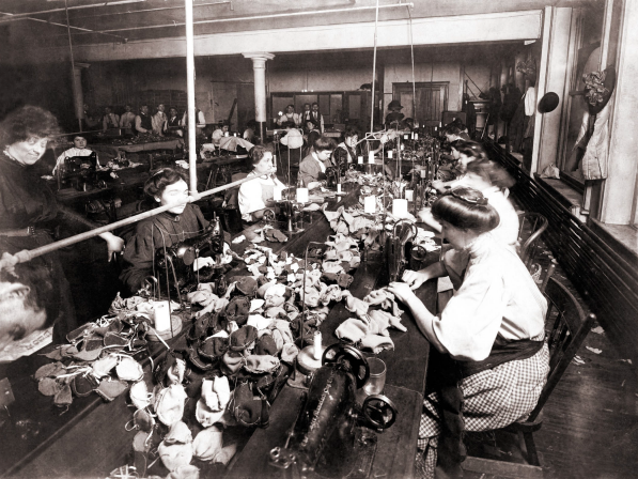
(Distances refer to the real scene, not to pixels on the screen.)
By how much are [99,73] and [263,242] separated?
53.5 ft

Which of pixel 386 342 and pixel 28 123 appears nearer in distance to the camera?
pixel 386 342

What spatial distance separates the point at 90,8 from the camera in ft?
28.3

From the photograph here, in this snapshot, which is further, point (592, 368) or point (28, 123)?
point (592, 368)

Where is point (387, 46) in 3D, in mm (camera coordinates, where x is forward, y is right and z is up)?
(10193, 1544, 4354)

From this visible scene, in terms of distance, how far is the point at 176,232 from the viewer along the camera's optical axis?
9.94 ft

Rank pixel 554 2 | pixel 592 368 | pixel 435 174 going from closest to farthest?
pixel 592 368 → pixel 435 174 → pixel 554 2

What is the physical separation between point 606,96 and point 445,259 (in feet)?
8.50

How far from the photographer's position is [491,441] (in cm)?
202

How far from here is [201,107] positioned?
17412 millimetres

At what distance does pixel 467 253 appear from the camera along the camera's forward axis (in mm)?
2298

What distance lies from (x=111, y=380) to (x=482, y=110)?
13.8 m

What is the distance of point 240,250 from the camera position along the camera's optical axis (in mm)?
3061

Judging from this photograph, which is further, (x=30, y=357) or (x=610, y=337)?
(x=610, y=337)

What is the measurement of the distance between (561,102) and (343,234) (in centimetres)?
626

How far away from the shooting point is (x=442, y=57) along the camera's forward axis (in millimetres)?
14113

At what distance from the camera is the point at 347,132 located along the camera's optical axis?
780cm

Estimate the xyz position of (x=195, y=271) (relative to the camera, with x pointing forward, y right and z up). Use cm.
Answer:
(239, -66, -17)

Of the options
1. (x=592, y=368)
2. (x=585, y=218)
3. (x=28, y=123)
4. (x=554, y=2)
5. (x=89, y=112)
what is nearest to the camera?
(x=28, y=123)

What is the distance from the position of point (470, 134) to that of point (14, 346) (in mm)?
13214

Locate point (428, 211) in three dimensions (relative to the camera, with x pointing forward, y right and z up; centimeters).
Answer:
(385, 93, 24)

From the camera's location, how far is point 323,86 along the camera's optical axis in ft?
52.7

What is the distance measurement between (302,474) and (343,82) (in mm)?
15910
